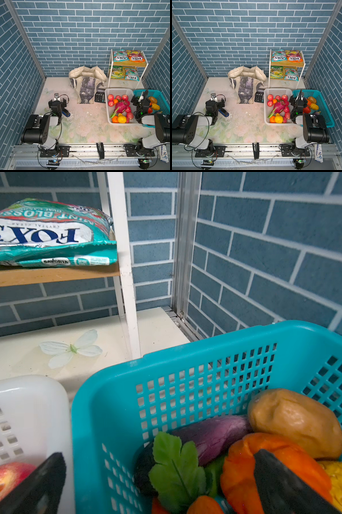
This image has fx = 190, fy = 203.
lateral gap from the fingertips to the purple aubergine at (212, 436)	6 centimeters to the right
